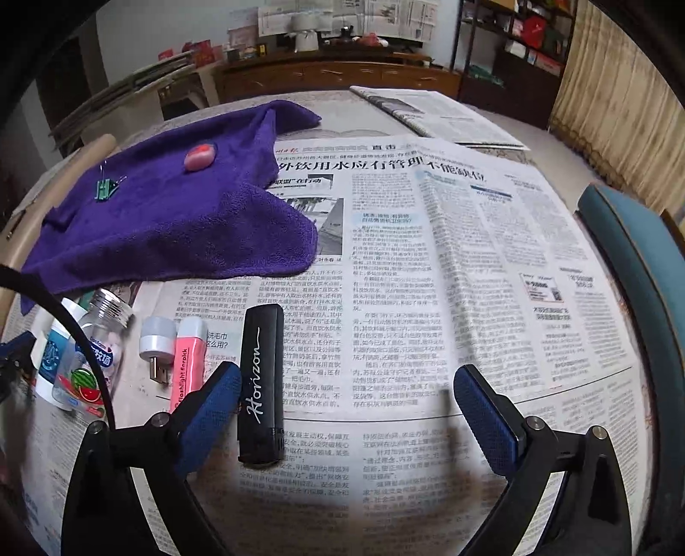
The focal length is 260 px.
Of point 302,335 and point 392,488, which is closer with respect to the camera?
point 392,488

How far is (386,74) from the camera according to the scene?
1.40 meters

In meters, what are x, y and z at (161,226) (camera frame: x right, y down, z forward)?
(-0.116, -0.041, 0.131)

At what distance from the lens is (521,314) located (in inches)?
5.45

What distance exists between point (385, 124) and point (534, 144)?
1.90 m

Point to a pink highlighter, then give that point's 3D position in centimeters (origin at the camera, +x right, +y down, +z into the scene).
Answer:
(185, 359), at (-8.3, 3.5, 11.4)

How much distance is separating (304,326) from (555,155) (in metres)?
2.24

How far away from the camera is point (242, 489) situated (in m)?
0.09

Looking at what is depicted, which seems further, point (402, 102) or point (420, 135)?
point (402, 102)

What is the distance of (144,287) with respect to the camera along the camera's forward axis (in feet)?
0.49

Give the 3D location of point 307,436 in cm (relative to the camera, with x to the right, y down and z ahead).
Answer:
(-1.9, 6.7, 10.9)

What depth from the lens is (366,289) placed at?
0.15 metres

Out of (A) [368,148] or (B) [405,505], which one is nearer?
(B) [405,505]

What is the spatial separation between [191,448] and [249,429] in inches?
1.54

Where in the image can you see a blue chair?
(634, 265)

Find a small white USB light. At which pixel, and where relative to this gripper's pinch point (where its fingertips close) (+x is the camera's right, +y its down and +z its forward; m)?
(157, 342), offset (-0.099, -0.010, -0.020)

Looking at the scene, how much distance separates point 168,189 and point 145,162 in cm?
12.7

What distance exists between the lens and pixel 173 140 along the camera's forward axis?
24.3 cm

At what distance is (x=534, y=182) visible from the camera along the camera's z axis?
236 millimetres

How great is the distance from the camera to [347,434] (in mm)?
110
